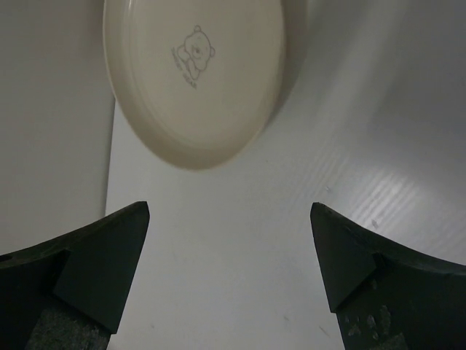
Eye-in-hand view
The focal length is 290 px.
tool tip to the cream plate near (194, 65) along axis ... 15.1 cm
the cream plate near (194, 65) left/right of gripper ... left
